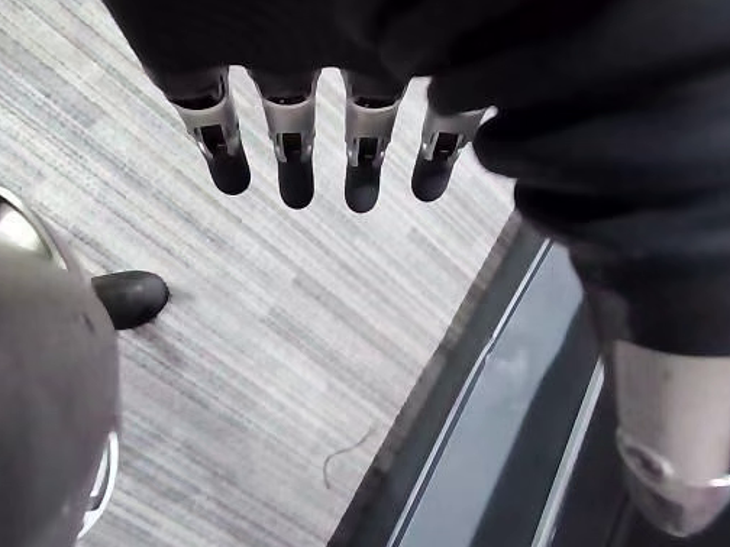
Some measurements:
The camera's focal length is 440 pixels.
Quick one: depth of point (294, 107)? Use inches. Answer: About 5 in from the camera.
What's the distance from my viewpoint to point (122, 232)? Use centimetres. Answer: That's 53 cm.
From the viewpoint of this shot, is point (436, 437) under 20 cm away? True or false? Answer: False
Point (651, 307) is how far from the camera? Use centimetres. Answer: The camera is 7 cm from point (651, 307).
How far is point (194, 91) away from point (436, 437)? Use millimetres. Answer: Roughly 509 mm in a straight line.
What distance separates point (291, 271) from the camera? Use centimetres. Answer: The depth is 61 cm.
